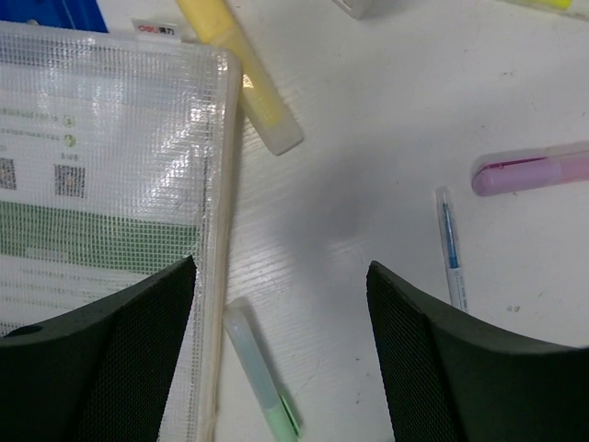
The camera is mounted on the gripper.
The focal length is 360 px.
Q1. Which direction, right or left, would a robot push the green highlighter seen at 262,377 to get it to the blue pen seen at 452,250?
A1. Right.

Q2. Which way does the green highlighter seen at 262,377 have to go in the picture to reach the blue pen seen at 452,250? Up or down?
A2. Up.

